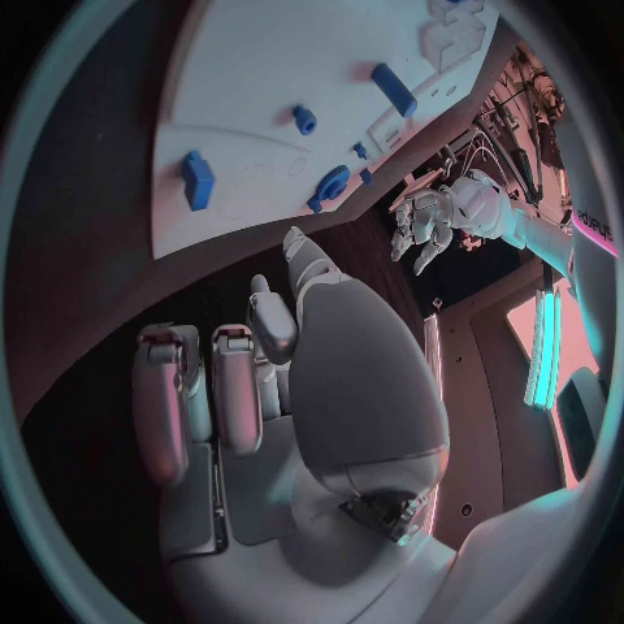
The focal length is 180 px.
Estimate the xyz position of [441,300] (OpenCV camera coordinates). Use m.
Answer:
(2.579, -0.172, 2.800)

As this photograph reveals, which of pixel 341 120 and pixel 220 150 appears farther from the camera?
pixel 341 120

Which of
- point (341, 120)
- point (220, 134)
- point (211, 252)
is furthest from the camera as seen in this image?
point (211, 252)

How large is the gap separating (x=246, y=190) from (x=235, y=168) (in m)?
0.034

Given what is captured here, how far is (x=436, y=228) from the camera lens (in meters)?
0.273

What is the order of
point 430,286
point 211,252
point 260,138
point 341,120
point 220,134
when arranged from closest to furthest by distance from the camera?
point 220,134 → point 260,138 → point 341,120 → point 211,252 → point 430,286

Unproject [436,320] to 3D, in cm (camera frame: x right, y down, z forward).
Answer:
(239.8, 12.4, 275.2)

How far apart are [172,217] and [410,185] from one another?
74.90 inches

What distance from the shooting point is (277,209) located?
0.760ft

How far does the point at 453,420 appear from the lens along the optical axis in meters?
1.264

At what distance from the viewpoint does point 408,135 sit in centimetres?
22.6

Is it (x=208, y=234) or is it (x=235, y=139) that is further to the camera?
(x=208, y=234)

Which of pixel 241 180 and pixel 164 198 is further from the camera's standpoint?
pixel 241 180

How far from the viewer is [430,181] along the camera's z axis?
119.0 cm

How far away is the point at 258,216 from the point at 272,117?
0.126 meters

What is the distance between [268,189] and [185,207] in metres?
0.094

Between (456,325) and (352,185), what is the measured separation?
2.992 meters

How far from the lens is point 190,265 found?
0.198m

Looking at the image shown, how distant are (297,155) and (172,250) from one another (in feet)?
0.481

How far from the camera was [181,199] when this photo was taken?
10.3 cm

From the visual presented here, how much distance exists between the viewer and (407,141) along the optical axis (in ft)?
0.824

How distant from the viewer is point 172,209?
0.103 metres

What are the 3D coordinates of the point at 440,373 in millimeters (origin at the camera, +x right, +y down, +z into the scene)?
(1718, 638, 1837)
